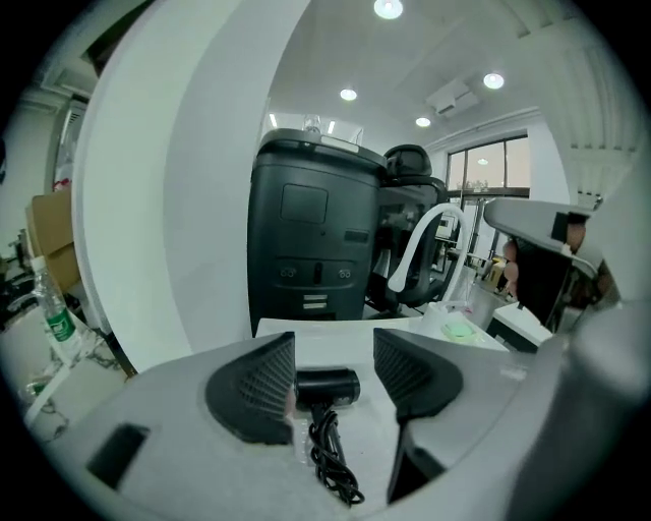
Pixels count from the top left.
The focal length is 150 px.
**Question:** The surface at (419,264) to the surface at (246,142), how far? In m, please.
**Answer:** 0.86m.

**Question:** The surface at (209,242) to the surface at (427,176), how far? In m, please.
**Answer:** 0.83m.

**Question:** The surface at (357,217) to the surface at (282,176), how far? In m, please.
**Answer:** 0.32m.

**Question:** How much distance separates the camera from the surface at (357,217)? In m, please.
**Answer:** 0.60m.

